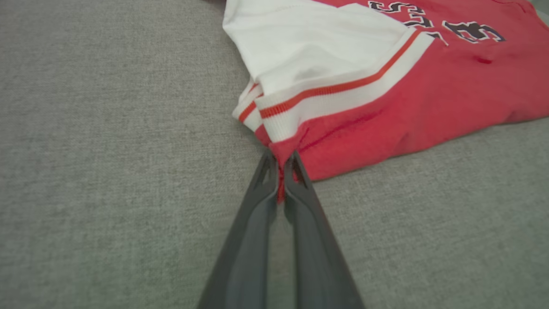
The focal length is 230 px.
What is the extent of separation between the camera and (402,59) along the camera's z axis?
15.1 centimetres

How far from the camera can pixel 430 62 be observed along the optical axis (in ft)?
0.53

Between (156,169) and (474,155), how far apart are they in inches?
6.94

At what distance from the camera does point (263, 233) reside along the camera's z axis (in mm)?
68

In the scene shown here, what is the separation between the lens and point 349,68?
13.0 cm

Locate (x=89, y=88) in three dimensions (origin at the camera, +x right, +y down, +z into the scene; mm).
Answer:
(-100, -36, 118)

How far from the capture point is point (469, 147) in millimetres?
137

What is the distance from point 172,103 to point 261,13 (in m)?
0.09

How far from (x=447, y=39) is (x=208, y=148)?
23.2 centimetres

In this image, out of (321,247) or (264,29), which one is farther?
(264,29)

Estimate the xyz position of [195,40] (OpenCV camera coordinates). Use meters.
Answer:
(-0.053, -0.077, 0.150)

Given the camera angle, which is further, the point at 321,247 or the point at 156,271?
the point at 156,271

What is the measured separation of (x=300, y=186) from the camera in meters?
0.08

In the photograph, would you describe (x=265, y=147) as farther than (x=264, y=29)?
No

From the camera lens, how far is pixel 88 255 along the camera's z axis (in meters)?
0.08

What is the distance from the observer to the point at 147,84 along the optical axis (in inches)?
4.91

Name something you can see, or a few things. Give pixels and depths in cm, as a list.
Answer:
- red hem [281,160]: 9.7 cm

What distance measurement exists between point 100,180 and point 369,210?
12.1cm
